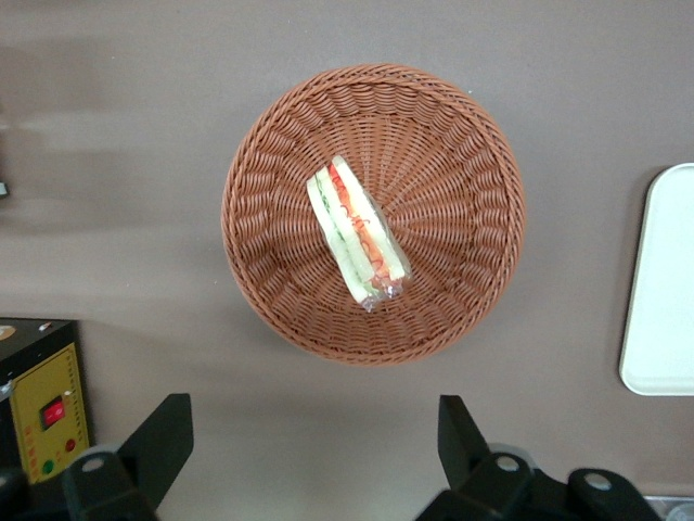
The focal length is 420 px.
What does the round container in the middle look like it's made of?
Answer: It looks like it's made of woven wicker or a similar brown material.
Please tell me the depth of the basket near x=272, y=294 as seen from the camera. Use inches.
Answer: Approx. 17.5 inches
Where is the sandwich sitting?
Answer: The sandwich is inside the round basket.
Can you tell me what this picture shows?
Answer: It's a view from above of a wrapped sandwich in a round brown basket on a grey surface, with a white tray at the right, a black and yellow box with a red switch at the left, and black gripper parts along the bottom.
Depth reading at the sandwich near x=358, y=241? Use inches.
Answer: Approx. 14.2 inches
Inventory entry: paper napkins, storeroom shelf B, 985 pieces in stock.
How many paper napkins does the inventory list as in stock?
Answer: The inventory lists 985 pieces in stock.
